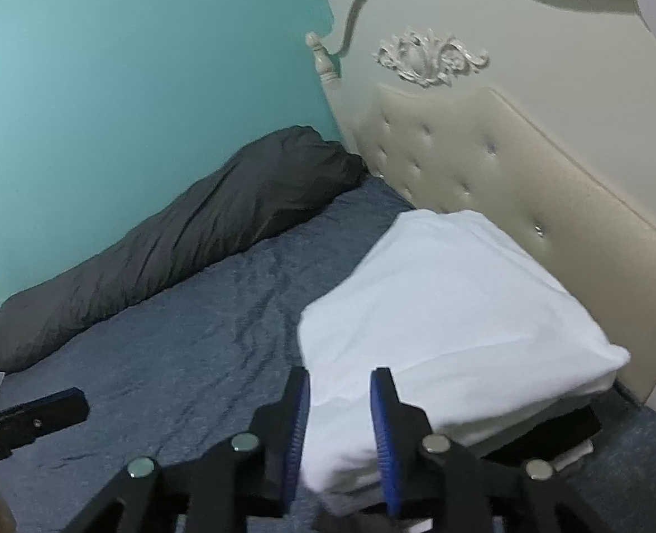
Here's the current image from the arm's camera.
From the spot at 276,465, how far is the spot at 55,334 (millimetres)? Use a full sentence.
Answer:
As the crow flies, the spot at 276,465 to the spot at 55,334 is 1384 mm.
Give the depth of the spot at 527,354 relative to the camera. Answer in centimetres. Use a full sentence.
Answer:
The camera is separated from the spot at 527,354 by 17.8 cm.
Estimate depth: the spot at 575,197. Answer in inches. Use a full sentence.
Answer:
Along the camera's viewing axis, the spot at 575,197 is 12.0 in out.
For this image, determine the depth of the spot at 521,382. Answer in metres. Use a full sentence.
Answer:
The range from the camera to the spot at 521,382 is 0.164 m.
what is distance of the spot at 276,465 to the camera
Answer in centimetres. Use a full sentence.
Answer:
Measured from the camera, the spot at 276,465 is 7.1 cm away.
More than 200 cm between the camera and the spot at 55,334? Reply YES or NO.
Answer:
NO
